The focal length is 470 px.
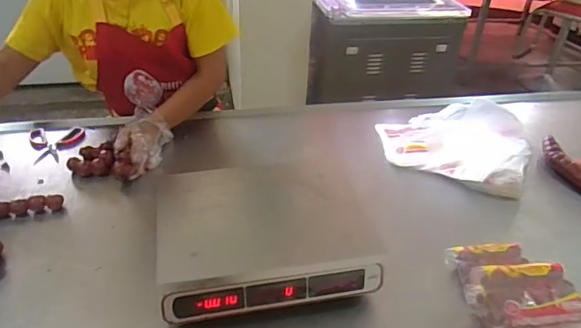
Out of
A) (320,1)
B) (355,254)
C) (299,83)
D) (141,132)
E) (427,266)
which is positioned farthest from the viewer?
(299,83)

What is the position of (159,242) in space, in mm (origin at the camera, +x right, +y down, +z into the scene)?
(-198, 119, 712)

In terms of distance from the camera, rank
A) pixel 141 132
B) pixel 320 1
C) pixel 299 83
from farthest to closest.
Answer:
1. pixel 299 83
2. pixel 320 1
3. pixel 141 132

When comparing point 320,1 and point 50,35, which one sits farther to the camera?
point 320,1

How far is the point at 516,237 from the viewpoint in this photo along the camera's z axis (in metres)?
0.931

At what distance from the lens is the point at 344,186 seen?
83.3 cm

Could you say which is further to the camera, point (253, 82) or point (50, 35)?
point (253, 82)

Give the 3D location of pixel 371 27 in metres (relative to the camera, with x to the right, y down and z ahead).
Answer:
(0.330, -0.554, 1.918)

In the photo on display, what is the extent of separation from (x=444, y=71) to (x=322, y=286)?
5.110 feet

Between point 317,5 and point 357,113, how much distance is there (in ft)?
2.820

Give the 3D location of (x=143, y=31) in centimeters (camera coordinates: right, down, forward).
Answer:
(-32.9, -29.5, 105.5)

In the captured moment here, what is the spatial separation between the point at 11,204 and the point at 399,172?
0.791 meters

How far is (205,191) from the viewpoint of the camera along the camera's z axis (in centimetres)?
81.3

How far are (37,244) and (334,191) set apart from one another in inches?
21.72

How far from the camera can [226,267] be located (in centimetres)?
71.3

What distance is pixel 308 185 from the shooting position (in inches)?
33.19

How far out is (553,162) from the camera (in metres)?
1.088

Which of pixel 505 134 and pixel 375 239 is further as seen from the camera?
pixel 505 134

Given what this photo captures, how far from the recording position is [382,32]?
1932 mm

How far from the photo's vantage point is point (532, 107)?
4.674 ft

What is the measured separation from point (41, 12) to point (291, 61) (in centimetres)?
119.4

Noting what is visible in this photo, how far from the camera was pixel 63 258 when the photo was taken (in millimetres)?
835

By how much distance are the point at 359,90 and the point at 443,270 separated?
52.23 inches
